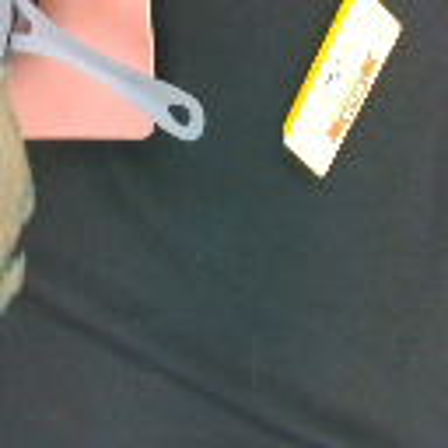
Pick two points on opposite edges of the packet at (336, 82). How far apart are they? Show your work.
True size ~ 3.7 cm
Edges: (314, 71), (367, 99)
Apparent size = sqrt((367 - 314)**2 + (99 - 71)**2) = 60 px
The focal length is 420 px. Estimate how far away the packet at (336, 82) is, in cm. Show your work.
Depth = focal length * true size / apparent size = 420 * 3.7 / 60 = 25.9 cm
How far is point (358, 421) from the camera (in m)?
0.37
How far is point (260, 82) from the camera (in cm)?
28.4
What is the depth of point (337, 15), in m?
0.27
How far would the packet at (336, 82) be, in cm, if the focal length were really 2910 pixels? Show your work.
Depth = focal length * true size / apparent size = 2910 * 3.7 / 60 = 179.4 cm
